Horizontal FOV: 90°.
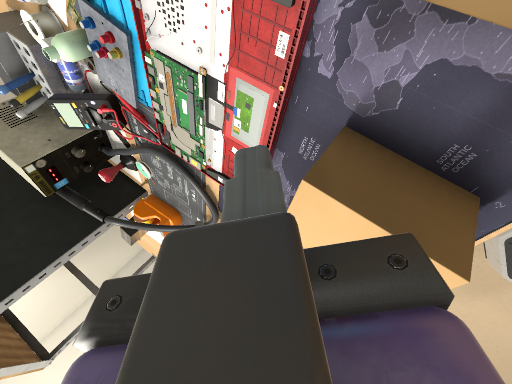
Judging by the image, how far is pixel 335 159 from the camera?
21.7 cm

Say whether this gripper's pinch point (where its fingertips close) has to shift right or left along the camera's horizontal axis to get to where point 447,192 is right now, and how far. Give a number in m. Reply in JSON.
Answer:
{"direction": "right", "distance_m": 0.162}

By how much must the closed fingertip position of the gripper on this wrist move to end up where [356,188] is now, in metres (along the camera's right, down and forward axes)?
(0.080, 0.013, 0.043)

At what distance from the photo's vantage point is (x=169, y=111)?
37.5cm

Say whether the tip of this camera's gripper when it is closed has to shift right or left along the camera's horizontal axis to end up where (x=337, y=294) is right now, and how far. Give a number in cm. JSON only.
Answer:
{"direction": "right", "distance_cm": 2.0}

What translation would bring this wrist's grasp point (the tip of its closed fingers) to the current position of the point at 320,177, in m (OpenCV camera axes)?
(0.051, 0.005, 0.044)

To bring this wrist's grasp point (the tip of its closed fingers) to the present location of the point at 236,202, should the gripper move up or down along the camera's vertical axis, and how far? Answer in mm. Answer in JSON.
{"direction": "down", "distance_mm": 21}

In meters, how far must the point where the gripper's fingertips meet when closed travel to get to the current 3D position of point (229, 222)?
0.10

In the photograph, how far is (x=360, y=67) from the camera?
0.21m

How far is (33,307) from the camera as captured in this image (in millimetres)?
1349

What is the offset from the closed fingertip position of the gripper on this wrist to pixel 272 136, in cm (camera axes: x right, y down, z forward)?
(1.9, -4.6, 12.8)

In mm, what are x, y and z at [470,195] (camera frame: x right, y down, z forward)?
(183, 3, 216)

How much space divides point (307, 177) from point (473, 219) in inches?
5.33

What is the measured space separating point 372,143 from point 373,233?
0.09 metres

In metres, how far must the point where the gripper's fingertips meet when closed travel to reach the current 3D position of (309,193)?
0.07

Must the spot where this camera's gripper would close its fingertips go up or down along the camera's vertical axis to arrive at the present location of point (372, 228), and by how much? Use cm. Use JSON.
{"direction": "down", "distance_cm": 4.3}

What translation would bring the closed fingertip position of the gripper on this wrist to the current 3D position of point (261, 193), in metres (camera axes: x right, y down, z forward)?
(0.003, 0.017, -0.045)

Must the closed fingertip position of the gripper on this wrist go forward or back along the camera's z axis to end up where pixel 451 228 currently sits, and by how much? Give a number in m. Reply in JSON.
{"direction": "forward", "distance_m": 0.034}

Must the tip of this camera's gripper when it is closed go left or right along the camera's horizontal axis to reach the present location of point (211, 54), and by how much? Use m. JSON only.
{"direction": "left", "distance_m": 0.047}
